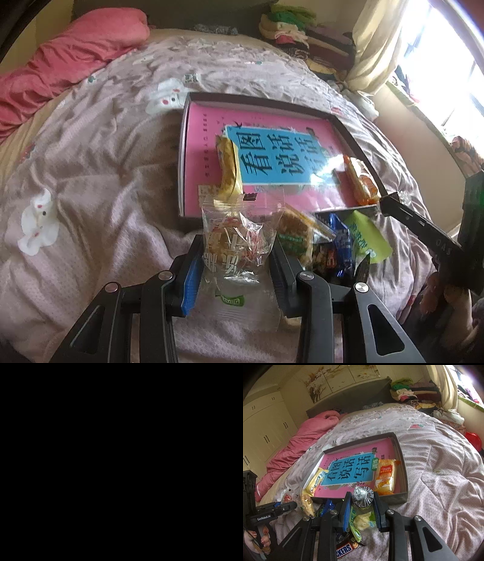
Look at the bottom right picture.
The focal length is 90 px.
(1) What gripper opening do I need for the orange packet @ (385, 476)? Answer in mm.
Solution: 40 mm
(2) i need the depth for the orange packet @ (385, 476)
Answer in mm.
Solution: 164 mm
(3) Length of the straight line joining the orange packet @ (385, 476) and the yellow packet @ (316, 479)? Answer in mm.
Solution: 203 mm
